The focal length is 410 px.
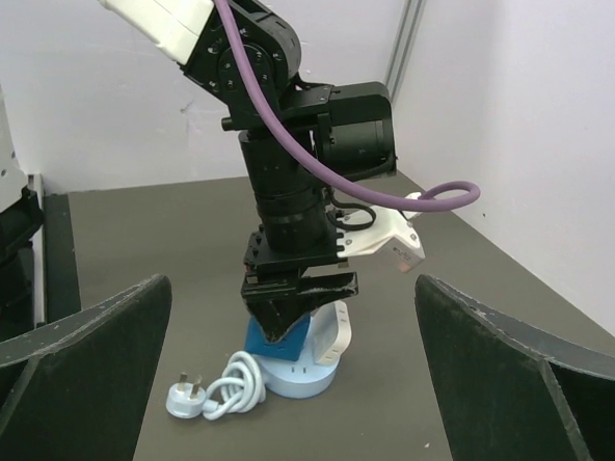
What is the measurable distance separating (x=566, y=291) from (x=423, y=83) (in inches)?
19.56

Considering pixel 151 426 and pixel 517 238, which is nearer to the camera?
pixel 151 426

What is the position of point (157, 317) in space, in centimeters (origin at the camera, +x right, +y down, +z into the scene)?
(-4.9, 2.9, 13.3)

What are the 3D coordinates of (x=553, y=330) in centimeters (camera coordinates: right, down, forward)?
(36.9, 15.1, 61.1)

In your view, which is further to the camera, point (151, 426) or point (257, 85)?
point (151, 426)

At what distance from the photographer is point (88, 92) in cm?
68.6

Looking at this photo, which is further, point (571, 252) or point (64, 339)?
point (571, 252)

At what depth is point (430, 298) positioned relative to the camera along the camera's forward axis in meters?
0.13

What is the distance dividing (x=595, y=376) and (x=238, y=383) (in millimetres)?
391

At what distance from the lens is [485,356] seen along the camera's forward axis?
95 millimetres

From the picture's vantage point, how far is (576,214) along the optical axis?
637mm

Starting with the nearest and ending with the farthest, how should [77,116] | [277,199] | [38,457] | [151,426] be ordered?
1. [38,457]
2. [277,199]
3. [151,426]
4. [77,116]

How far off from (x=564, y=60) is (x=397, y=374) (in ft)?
1.75

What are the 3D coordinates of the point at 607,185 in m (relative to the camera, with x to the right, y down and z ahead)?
(0.438, -0.066, 0.593)

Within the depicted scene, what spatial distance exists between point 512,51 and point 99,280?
2.435 ft

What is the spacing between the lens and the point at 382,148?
30.4 cm

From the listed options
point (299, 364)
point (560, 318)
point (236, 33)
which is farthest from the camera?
point (560, 318)

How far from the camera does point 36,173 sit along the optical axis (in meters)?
0.72

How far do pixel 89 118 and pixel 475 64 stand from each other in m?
0.71

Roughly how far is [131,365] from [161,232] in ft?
1.82

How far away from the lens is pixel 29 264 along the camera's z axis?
1.730 ft

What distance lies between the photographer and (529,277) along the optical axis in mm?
696

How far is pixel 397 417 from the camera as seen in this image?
44.4 centimetres
